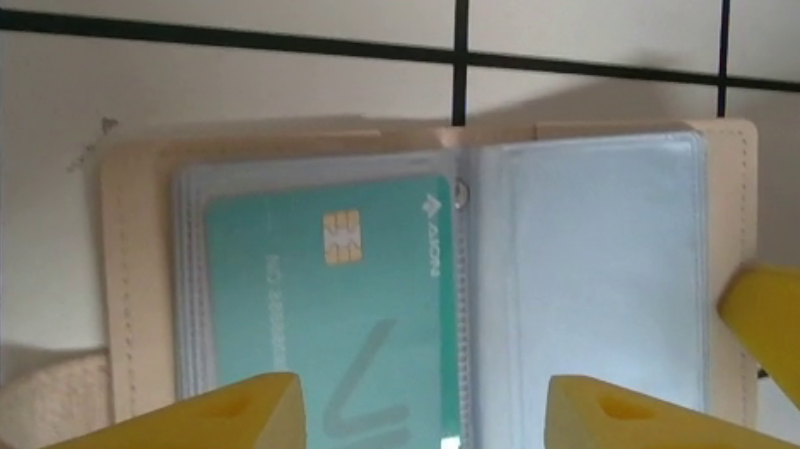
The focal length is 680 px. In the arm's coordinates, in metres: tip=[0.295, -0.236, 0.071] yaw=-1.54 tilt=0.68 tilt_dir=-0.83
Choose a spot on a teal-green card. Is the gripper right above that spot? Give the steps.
Teal-green card: pixel (325, 326)
Going straight down, the gripper lands at: (290, 316)
Error right in the picture ≈ 0.008 m
Error up in the picture ≈ -0.003 m
Picture right, in the arm's axes = (cos(yaw), sin(yaw)) = (cos(-1.54), sin(-1.54)) = (0.031, -1.000)
Picture up, in the arm's axes = (-sin(yaw), cos(yaw)) = (1.000, 0.031)
Move = error right × picture right + error up × picture up = 0.008 × (0.031, -1.000) + (-0.003) × (1.000, 0.031) = (-0.003, -0.008) m
Goal = tip + move = (0.295, -0.236) + (-0.003, -0.008) = (0.292, -0.244) m
Length of the move = √((-0.003)² + (-0.008)²) = 0.009 m
Lined up (within 0.02 m)? 0.009 < 0.02, so yes
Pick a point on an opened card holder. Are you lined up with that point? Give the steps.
Opened card holder: pixel (590, 258)
Going straight down, the gripper lands at: (290, 316)
Error right in the picture ≈ 0.074 m
Error up in the picture ≈ 0.006 m
Picture right, in the arm's axes = (cos(yaw), sin(yaw)) = (cos(-1.54), sin(-1.54)) = (0.031, -1.000)
Picture up, in the arm's axes = (-sin(yaw), cos(yaw)) = (1.000, 0.031)
Move = error right × picture right + error up × picture up = 0.074 × (0.031, -1.000) + 0.006 × (1.000, 0.031) = (0.008, -0.074) m
Goal = tip + move = (0.295, -0.236) + (0.008, -0.074) = (0.303, -0.310) m
Length of the move = √(0.008² + (-0.074)²) = 0.074 m
Lined up (within 0.02 m)? 0.074 ≥ 0.02, so no
